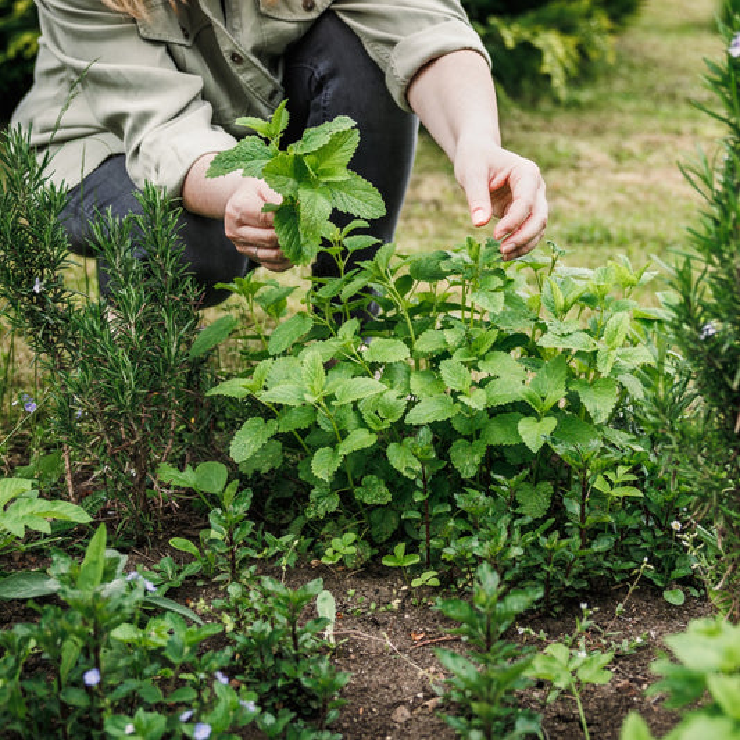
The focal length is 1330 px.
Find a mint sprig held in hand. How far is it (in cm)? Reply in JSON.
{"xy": [303, 178], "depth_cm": 123.9}
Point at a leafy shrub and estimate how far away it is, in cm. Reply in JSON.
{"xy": [457, 408], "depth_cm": 125.4}
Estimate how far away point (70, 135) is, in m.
1.576
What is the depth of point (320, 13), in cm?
160.1
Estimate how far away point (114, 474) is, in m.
1.305
